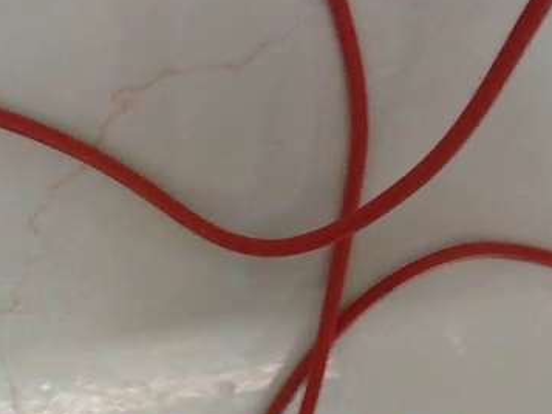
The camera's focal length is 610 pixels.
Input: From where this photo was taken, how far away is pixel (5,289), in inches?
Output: about 4.5 inches
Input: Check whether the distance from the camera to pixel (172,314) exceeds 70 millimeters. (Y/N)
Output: Y
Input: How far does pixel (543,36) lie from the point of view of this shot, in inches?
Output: about 4.4 inches
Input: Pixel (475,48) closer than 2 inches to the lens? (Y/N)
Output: N
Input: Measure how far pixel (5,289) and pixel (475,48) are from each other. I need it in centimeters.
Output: about 9.7 centimeters
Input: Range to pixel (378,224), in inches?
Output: about 4.6 inches
